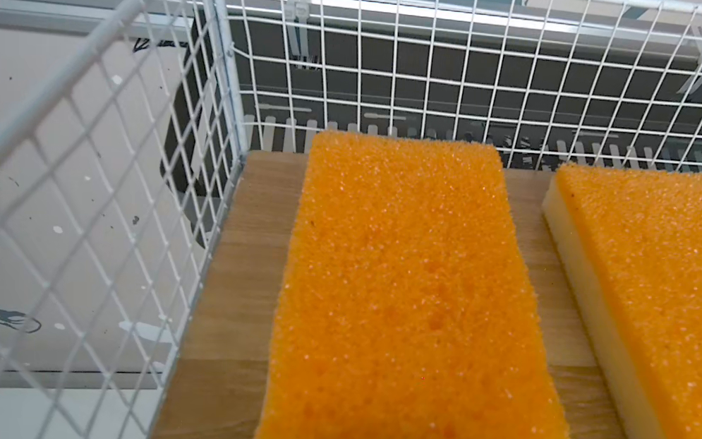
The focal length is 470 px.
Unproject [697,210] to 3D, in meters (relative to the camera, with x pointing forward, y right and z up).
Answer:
(0.150, 0.121, 0.003)

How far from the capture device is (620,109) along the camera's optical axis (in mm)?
322

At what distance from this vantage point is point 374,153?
165 mm

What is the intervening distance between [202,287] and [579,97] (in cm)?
28.2

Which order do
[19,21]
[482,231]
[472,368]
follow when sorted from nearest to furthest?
[472,368], [482,231], [19,21]

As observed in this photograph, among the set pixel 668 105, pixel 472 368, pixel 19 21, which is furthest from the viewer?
pixel 19 21

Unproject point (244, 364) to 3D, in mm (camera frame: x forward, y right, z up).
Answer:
(131, -28, -37)

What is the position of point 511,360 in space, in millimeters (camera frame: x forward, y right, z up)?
(105, 38, -31)

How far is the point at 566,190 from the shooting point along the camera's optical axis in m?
0.160

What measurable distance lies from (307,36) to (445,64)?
0.305 ft

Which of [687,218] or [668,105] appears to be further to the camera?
[668,105]

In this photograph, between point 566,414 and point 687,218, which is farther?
point 687,218

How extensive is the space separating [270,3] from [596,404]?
0.285m

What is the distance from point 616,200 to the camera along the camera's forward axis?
0.153m

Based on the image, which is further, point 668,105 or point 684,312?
point 668,105

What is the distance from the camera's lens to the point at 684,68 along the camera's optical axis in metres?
0.315

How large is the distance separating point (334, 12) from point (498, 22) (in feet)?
0.358

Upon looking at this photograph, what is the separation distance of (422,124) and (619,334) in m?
0.241

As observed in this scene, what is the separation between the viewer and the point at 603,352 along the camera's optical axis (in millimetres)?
126

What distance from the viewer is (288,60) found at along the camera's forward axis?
0.326 metres

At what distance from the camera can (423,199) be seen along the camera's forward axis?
14.8cm

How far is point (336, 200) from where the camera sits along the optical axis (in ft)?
0.480

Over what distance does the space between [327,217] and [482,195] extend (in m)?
0.050
